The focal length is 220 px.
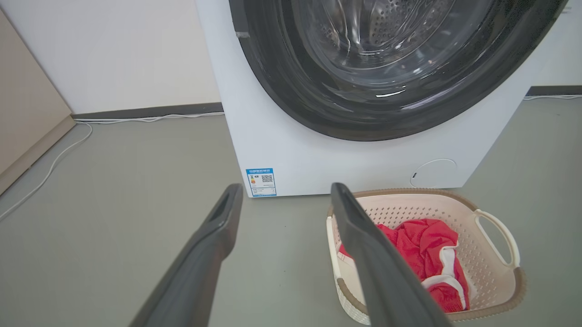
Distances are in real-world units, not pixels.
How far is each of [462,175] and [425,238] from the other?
28.6 cm

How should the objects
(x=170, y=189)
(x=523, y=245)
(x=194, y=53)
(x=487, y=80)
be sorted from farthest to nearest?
(x=194, y=53) → (x=170, y=189) → (x=523, y=245) → (x=487, y=80)

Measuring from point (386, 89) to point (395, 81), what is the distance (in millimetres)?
23

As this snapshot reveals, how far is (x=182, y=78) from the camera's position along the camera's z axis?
3.588 feet

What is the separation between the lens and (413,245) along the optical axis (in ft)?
1.53

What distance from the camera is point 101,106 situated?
115.5cm

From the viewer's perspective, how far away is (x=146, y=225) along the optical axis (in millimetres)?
664

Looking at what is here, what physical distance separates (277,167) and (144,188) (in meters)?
0.53

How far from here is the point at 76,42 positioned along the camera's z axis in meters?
0.93

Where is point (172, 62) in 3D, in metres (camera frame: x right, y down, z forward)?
(-0.564, -0.517, 1.033)

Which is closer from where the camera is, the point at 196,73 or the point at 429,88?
the point at 429,88

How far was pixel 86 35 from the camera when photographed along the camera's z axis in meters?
0.92

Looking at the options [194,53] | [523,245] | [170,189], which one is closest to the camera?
[523,245]

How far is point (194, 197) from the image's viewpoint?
2.406 ft

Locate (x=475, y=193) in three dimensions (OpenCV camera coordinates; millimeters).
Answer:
(549, 63, 655)

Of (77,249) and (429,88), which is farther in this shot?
(77,249)

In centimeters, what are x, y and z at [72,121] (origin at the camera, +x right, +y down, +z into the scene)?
(-119.5, -27.4, 115.8)

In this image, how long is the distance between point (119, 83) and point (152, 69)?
20.2cm

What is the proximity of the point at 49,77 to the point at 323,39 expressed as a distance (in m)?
1.42

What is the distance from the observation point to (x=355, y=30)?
15.30 inches

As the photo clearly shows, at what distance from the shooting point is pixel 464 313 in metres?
0.32

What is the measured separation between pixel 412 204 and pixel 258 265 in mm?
388

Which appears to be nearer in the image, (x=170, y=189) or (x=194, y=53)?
(x=170, y=189)
